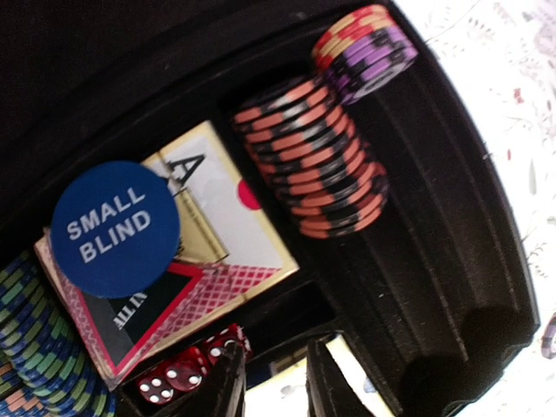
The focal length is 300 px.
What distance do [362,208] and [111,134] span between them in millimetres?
88

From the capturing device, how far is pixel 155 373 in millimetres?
103

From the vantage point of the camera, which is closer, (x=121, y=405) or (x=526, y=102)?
(x=121, y=405)

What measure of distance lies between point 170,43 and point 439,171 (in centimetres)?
12.9

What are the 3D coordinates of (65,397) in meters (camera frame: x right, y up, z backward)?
(-0.086, -0.079, -0.082)

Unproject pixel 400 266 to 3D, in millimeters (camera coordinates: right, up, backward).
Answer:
(57, -29, -127)

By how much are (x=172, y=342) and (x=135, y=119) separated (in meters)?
0.083

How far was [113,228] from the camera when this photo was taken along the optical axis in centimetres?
8.9

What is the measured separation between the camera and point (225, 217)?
10.5 cm

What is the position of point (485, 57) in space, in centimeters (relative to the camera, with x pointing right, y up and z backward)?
(14.4, 10.1, -15.1)

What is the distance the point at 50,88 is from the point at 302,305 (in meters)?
0.131

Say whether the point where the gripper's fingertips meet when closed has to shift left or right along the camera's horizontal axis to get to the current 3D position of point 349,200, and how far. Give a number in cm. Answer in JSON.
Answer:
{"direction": "right", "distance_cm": 2.4}

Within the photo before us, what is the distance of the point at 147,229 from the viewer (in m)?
0.092

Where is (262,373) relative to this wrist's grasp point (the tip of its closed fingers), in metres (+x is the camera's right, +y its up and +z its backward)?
(-0.006, -0.018, -0.016)

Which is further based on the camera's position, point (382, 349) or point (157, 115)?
point (382, 349)

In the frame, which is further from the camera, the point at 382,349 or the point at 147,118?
the point at 382,349

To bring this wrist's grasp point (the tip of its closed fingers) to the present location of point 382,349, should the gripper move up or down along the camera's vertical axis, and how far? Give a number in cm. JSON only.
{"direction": "down", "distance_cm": 2.0}

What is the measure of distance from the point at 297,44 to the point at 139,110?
0.205ft

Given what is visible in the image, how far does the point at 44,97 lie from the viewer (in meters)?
0.079

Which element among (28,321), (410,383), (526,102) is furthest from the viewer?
(526,102)

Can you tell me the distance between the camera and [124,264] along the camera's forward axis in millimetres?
87

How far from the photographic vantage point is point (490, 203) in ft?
0.384

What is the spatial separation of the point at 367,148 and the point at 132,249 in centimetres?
8.9

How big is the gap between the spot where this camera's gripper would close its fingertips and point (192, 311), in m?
0.035

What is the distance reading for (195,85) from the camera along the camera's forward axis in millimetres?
93

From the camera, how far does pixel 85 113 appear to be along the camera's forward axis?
8.7 cm

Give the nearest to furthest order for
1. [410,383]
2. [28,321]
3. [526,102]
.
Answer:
[28,321]
[410,383]
[526,102]
